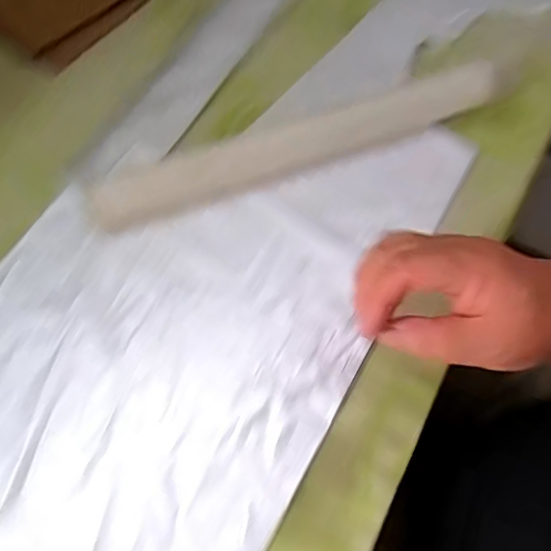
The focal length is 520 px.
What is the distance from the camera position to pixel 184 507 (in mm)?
339

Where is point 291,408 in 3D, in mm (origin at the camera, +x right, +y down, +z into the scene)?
(11, 93, 361)

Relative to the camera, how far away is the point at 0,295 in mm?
418

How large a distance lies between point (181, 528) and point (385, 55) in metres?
0.416

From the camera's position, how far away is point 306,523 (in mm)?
333

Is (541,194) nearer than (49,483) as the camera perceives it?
No

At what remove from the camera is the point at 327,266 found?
41.4cm

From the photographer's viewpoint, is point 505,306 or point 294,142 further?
point 294,142

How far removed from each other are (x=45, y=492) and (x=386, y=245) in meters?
0.283

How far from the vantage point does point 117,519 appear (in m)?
0.339

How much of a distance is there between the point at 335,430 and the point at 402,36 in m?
0.352

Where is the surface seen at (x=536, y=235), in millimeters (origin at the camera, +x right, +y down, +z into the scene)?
(515, -78, 1020)

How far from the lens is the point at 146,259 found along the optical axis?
16.73 inches

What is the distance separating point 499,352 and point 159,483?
232 millimetres

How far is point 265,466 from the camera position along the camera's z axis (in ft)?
1.143

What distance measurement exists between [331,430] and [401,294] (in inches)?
4.84

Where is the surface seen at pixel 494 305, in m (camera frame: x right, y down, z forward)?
(0.119, 0.016, 0.282)

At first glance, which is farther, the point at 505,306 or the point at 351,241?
the point at 351,241

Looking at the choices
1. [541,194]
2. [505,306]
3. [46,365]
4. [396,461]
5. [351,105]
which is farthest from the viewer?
[541,194]

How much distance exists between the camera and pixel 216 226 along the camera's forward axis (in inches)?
16.84

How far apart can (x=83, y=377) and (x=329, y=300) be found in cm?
19.6

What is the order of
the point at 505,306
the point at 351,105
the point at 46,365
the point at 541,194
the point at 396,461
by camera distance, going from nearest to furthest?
1. the point at 505,306
2. the point at 396,461
3. the point at 46,365
4. the point at 351,105
5. the point at 541,194

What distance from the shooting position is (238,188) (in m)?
0.434
